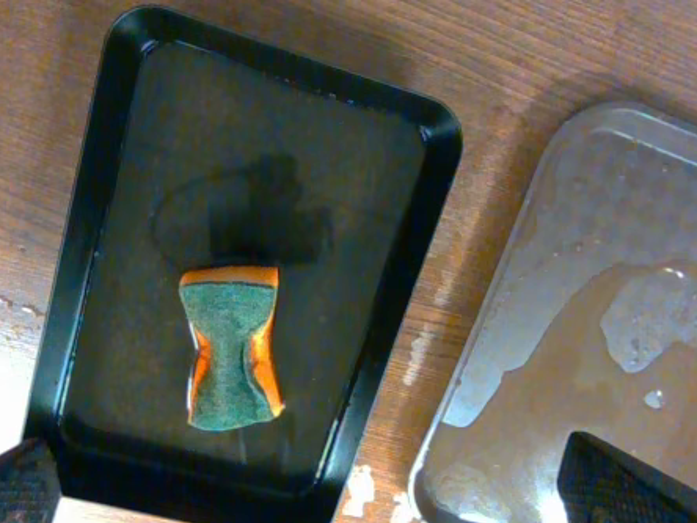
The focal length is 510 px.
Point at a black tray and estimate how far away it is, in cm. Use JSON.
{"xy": [267, 159], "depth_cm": 30.0}
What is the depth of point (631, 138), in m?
0.313
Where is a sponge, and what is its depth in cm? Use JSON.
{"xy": [228, 292], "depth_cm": 28.1}
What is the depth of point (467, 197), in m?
0.316
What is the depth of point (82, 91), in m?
0.286
